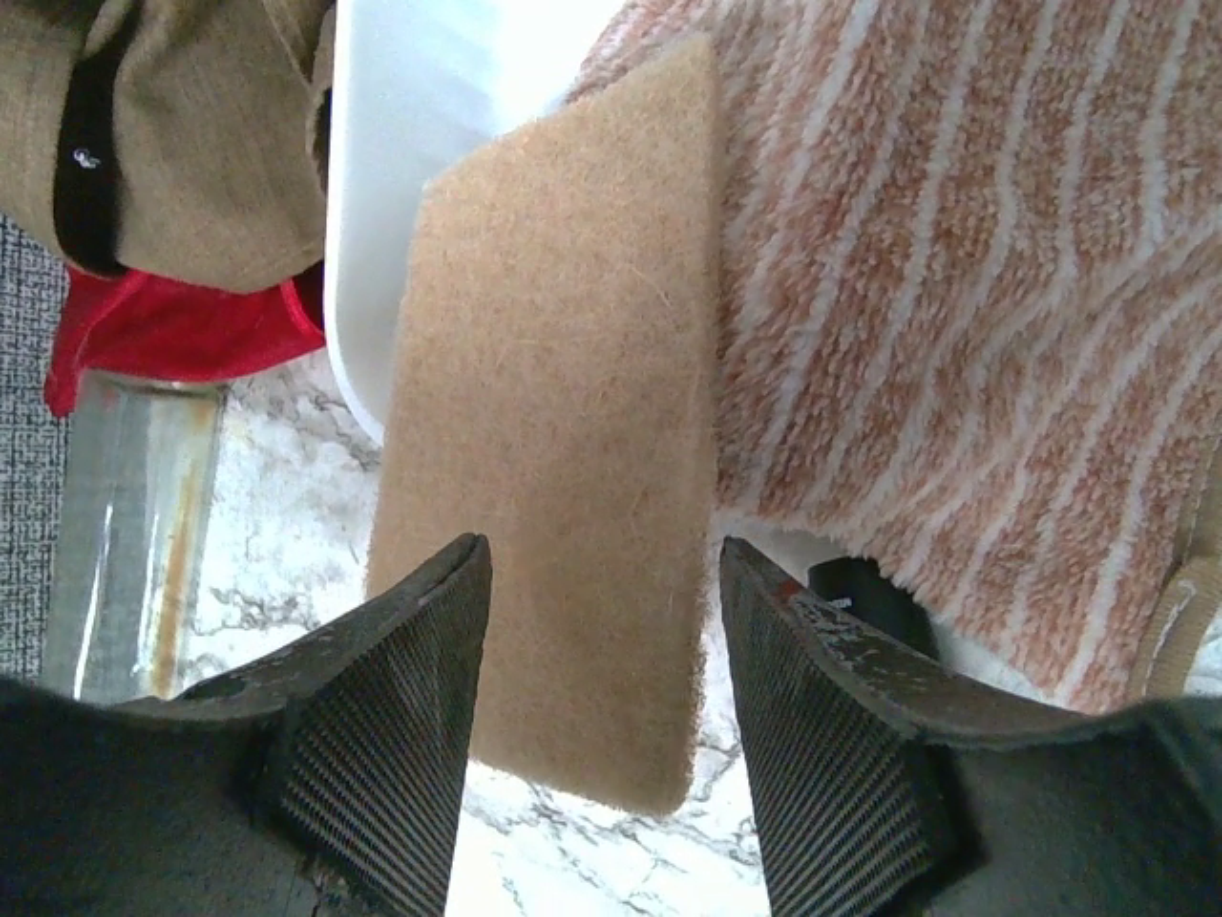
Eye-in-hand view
The real-world distance between the brown cloth located at (548, 430) and the red cloth located at (146, 325) is approximately 31.6 cm.
Based on the photo, the length of the brown cloth located at (548, 430) is estimated at 14.6 cm.
